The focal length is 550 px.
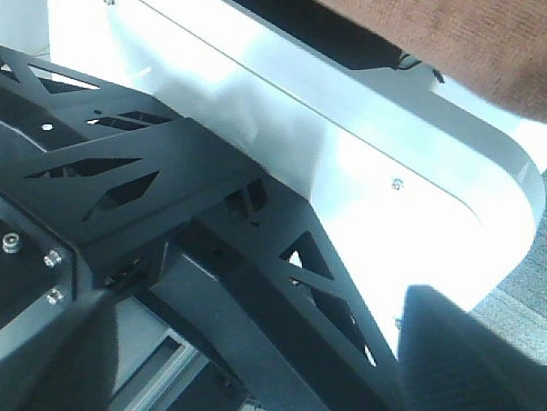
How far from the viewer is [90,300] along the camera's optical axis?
0.106 metres

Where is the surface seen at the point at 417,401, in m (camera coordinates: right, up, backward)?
(0.027, -0.037, -0.109)

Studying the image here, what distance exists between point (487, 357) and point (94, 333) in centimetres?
6.8

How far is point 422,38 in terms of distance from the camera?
0.500 ft

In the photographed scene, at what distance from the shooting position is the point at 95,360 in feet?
0.343

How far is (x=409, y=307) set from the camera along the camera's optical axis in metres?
0.112

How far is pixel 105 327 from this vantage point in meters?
0.110

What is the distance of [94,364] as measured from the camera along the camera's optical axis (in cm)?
10.4

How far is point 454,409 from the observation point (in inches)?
3.68

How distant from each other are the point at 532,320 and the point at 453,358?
0.829 meters

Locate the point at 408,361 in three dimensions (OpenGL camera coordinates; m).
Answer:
(0.027, -0.031, -0.112)

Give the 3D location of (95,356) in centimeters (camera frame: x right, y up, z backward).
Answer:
(-3.3, -2.8, -10.4)

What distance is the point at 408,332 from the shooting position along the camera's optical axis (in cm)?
11.2

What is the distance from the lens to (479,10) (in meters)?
0.141
